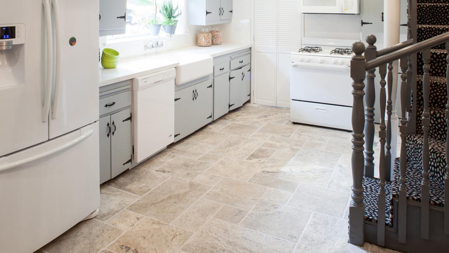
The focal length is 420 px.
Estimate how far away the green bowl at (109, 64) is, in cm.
393.8
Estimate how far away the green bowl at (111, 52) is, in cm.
401.2
